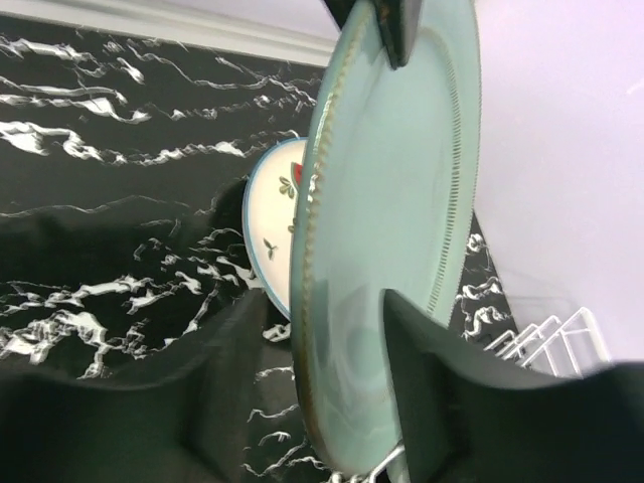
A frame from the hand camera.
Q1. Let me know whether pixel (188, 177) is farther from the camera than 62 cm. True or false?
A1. False.

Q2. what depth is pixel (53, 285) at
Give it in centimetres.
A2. 25.9 cm.

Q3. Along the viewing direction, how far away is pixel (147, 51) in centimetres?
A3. 35.0 cm.

